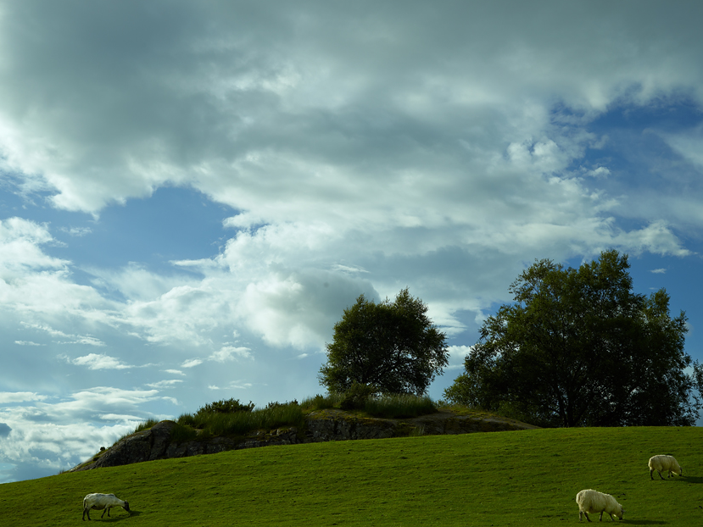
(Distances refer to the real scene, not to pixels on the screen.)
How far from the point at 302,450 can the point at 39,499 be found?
12577 millimetres

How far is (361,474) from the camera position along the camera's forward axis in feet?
82.2

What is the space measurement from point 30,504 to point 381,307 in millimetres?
41755

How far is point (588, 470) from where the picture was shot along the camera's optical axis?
2302 centimetres

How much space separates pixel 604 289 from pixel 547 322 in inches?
277

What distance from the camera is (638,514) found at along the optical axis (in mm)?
17670

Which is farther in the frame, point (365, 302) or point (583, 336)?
point (365, 302)

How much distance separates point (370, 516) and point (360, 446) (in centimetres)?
1040

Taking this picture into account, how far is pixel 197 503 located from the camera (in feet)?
76.1

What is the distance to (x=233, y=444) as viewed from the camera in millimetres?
36925

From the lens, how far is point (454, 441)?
29.7 metres

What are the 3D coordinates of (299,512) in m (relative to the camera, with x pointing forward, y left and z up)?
(20.92, 1.93, -9.36)

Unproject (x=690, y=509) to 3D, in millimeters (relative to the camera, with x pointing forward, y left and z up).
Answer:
(17741, -10896, -7928)

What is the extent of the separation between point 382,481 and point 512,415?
2940 centimetres

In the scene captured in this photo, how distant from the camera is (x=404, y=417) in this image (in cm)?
4024

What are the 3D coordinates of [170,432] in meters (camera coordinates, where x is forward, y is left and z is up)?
(37.30, 12.07, -11.30)

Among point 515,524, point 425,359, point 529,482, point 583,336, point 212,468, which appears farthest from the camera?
point 425,359

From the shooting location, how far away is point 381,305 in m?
63.3

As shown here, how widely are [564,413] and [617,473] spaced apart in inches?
1278

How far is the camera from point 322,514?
20289mm

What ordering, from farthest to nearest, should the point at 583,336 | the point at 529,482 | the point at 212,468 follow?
the point at 583,336
the point at 212,468
the point at 529,482

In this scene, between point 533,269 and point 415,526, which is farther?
point 533,269

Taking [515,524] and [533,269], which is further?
[533,269]
